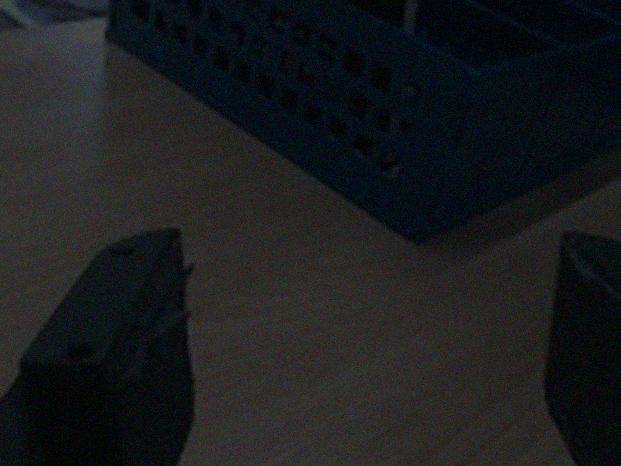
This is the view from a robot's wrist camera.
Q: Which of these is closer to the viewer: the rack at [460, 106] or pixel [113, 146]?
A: The rack at [460, 106]
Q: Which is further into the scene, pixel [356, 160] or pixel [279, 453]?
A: Pixel [356, 160]
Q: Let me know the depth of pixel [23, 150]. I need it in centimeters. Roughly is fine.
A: 38 centimeters
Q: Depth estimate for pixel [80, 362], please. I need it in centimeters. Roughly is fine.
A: 7 centimeters
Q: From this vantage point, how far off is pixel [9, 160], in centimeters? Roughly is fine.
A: 37 centimeters
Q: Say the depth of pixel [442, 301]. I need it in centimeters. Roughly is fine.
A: 35 centimeters
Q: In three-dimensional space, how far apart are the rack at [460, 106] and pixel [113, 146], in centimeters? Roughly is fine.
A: 17 centimeters
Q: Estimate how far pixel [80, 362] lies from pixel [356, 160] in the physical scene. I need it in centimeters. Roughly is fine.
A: 32 centimeters
